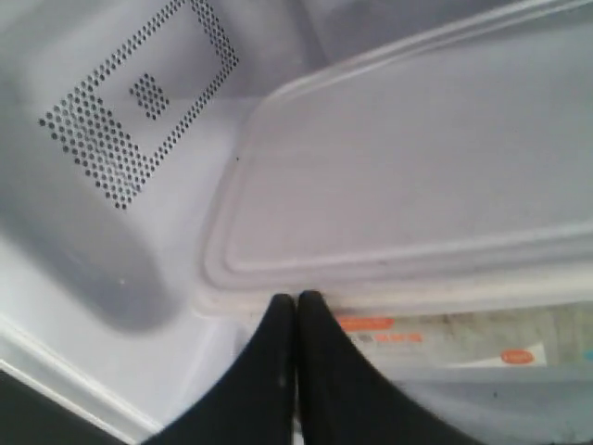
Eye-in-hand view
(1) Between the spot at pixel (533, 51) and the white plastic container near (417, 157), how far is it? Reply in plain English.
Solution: The distance from the white plastic container near (417, 157) to the spot at pixel (533, 51) is 2.3 in.
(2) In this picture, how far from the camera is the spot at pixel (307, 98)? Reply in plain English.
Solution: The range from the camera to the spot at pixel (307, 98) is 9.0 in.
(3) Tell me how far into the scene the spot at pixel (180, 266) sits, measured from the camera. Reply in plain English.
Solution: The scene depth at the spot at pixel (180, 266) is 9.4 in.
